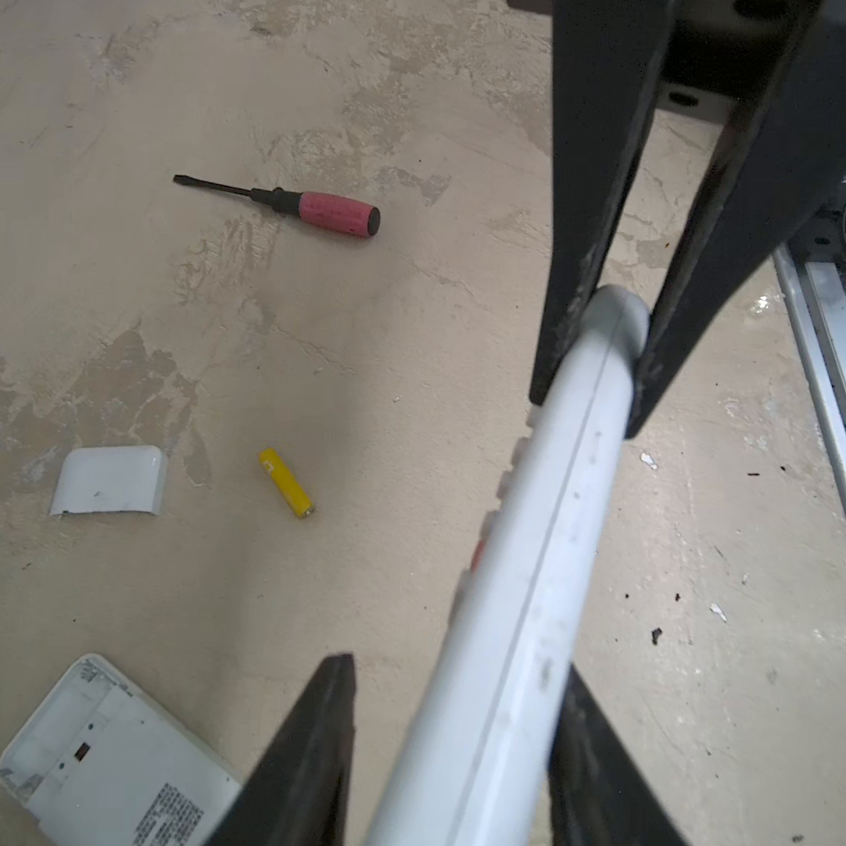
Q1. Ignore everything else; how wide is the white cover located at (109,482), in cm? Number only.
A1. 3.5

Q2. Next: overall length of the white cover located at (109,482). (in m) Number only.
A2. 0.056

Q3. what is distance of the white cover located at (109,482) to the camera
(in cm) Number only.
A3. 28.4

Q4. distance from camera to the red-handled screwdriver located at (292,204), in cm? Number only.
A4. 37.3

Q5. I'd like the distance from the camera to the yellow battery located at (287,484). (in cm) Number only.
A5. 28.9

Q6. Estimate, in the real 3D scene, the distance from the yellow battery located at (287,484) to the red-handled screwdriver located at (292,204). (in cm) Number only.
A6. 19.2

